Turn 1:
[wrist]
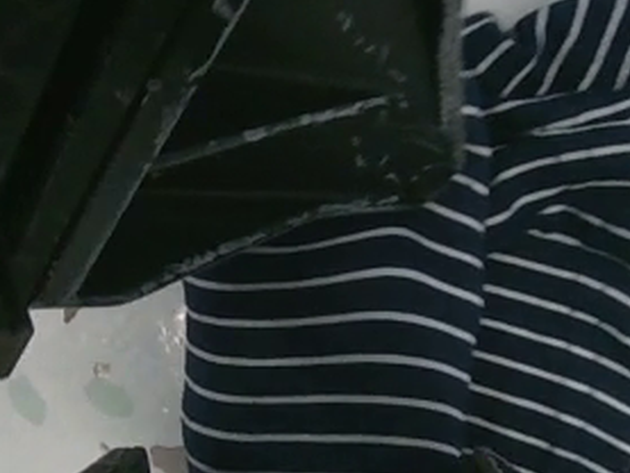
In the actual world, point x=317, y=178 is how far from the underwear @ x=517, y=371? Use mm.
60 millimeters
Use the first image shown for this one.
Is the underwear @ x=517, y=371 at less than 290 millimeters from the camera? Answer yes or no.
Yes
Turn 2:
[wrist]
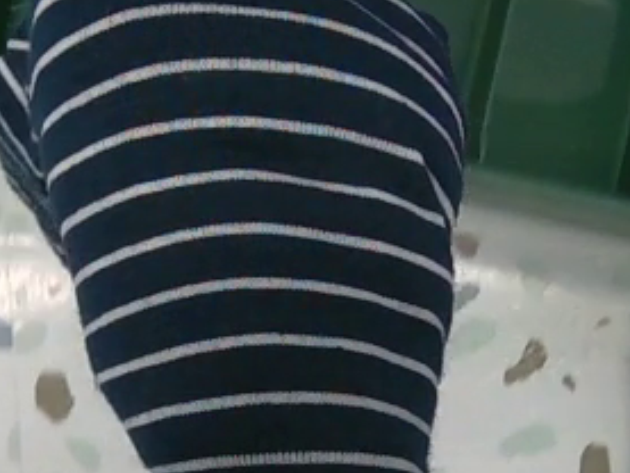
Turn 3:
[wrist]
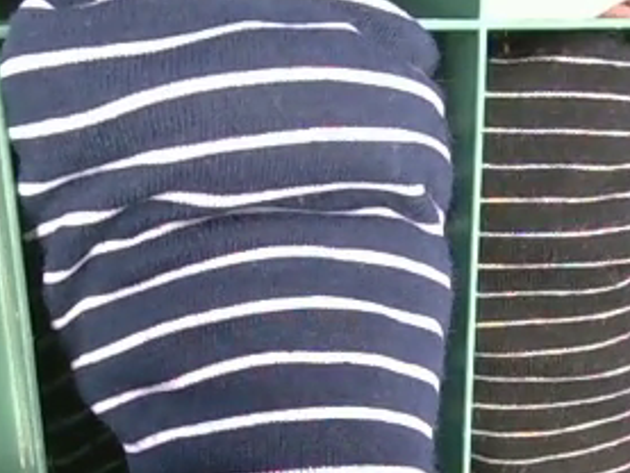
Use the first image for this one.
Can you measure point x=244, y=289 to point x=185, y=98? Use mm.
73 millimeters
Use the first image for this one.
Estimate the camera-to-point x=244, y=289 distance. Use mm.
154 millimeters
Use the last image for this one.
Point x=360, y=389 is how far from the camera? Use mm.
100 millimeters
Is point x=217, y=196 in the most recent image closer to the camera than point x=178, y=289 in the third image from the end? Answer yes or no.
Yes
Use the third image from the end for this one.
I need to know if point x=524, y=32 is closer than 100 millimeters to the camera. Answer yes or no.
No
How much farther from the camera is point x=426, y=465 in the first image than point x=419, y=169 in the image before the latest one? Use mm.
44 millimeters
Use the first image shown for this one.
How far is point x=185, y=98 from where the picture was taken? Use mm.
84 millimeters
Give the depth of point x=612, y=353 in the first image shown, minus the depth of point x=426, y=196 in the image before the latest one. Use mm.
61 millimeters
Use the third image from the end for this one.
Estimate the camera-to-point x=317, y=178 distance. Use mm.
133 millimeters
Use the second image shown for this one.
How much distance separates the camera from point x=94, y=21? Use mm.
100 millimeters
